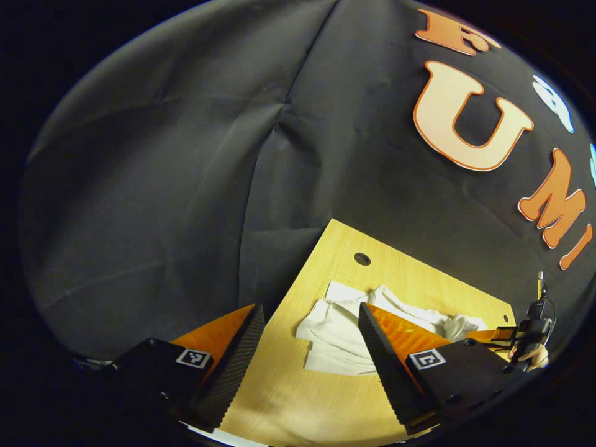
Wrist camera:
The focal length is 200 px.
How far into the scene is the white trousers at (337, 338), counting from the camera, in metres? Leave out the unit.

0.306

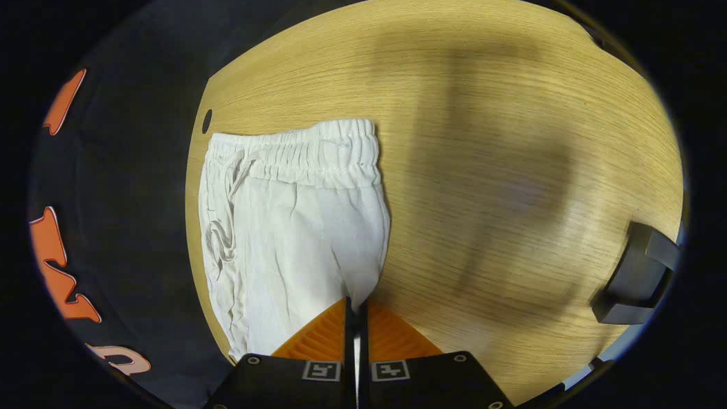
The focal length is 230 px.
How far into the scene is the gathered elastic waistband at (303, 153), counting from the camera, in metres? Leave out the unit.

0.150

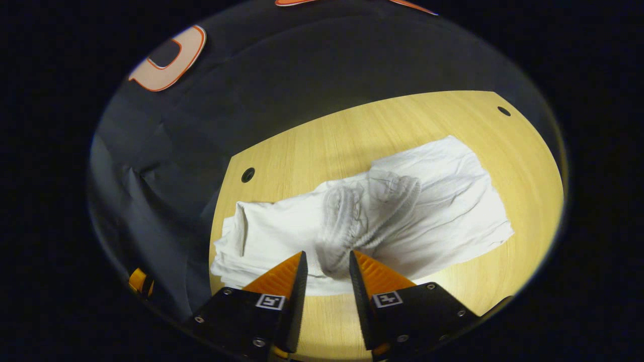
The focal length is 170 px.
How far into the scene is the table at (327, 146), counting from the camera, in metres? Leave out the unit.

0.364

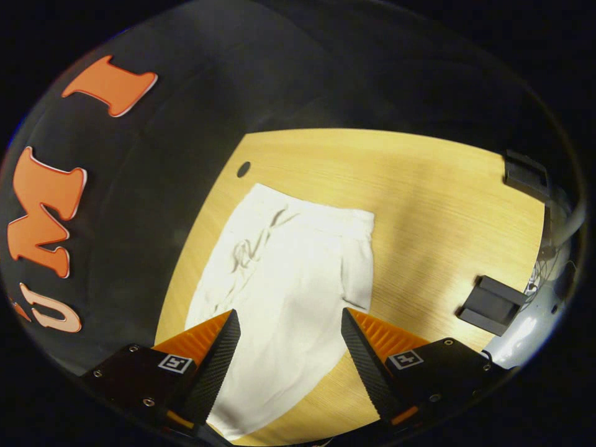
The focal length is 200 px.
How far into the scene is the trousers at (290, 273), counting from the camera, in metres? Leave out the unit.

0.270

